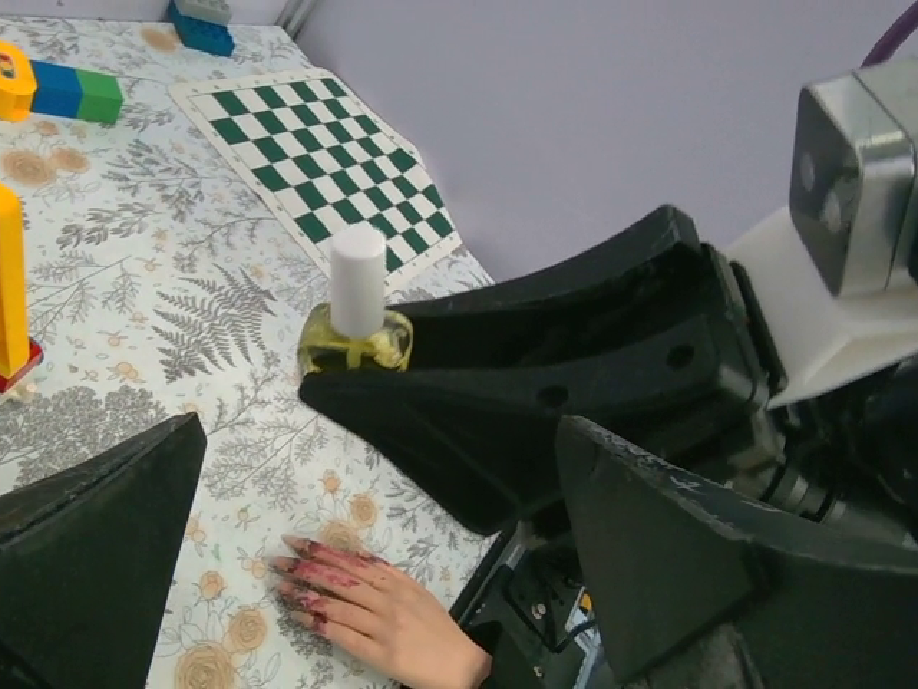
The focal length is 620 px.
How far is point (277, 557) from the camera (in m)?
0.466
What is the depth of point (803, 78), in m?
0.649
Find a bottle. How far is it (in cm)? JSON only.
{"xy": [356, 336], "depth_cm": 18.4}
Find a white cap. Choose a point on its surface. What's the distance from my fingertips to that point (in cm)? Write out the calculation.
Where the fingertips would meet: at (373, 429), depth ≈ 14.9 cm
White cap: at (356, 244), depth ≈ 16.9 cm
Forward = object depth - fingertip depth = 16.9 - 14.9 = 2.0 cm
Right of the fingertips ≈ -0.5 cm
Down from the fingertips ≈ -4.8 cm
Distance = sqrt(forward^2 + right^2 + down^2) = sqrt(2.0^2 + (-0.5)^2 + (-4.8)^2) = 5.2 cm
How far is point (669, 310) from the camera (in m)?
0.180
